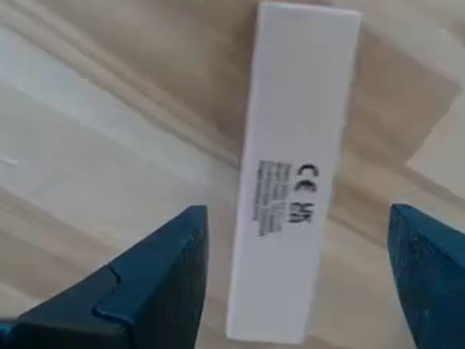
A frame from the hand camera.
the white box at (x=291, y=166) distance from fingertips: 2 inches.
